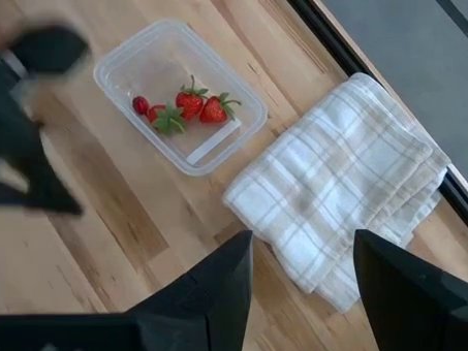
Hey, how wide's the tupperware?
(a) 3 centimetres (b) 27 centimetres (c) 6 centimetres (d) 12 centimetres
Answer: d
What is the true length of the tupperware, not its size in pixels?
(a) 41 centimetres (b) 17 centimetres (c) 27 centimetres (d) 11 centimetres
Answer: b
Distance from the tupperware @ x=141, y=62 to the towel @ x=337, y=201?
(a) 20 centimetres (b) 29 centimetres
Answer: b
